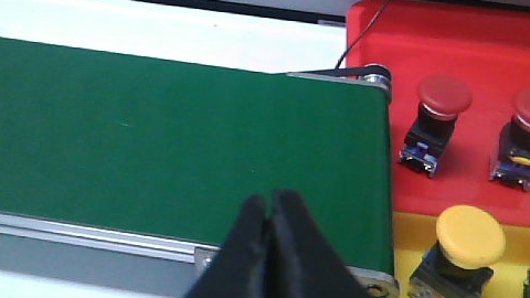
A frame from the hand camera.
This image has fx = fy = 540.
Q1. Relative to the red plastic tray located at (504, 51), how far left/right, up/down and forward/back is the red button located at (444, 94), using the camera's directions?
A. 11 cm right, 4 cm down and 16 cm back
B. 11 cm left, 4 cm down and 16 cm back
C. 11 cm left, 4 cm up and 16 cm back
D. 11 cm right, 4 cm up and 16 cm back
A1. B.

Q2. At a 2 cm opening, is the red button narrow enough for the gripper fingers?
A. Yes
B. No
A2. B.

